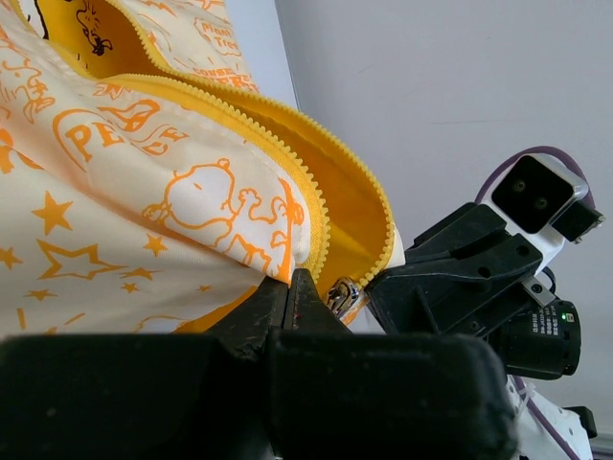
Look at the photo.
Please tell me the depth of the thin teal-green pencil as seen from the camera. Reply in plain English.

I can't tell, because I don't see any thin teal-green pencil.

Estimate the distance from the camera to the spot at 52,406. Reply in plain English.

From where the picture was taken, the spot at 52,406 is about 3 cm away.

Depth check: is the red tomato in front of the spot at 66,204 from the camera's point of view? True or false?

There isn't a red tomato in this view.

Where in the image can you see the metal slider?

343,295

